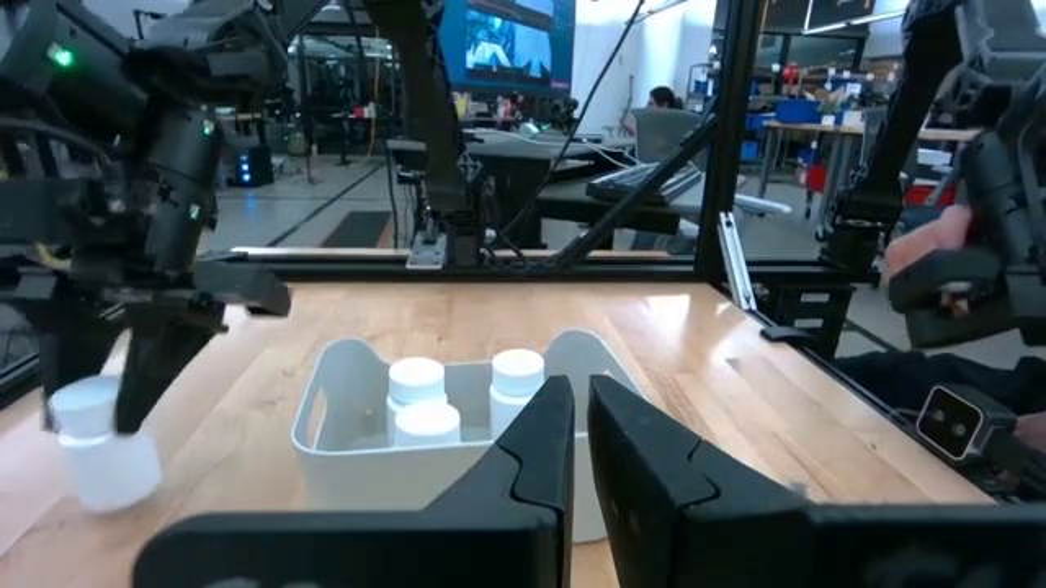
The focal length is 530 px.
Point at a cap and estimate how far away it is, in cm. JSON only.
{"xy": [82, 402], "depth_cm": 28.8}
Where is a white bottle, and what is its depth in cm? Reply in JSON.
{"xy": [110, 459], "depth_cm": 29.6}
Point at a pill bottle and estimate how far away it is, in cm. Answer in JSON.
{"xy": [415, 373], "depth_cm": 34.0}
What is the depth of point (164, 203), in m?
0.305
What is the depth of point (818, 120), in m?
3.780
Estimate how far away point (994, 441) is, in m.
0.364
